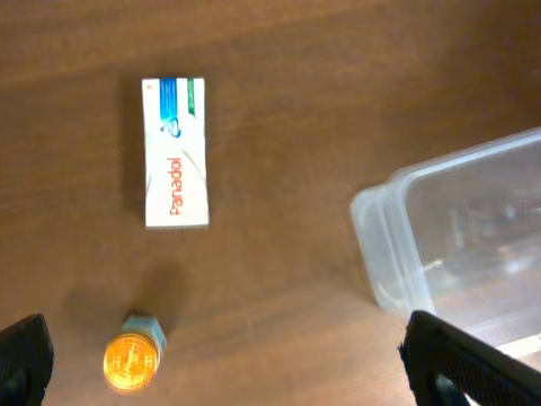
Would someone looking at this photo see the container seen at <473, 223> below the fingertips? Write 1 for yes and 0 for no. 0
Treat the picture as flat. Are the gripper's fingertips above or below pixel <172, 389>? above
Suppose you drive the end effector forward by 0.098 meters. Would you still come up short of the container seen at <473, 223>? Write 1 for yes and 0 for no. 1
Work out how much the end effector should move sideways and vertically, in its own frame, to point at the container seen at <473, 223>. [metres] 0.23 meters to the right; 0.10 meters down
